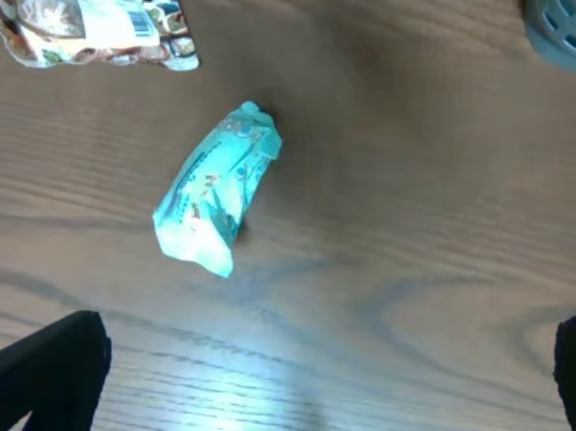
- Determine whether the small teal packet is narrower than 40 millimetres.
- No.
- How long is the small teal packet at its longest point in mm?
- About 125 millimetres.
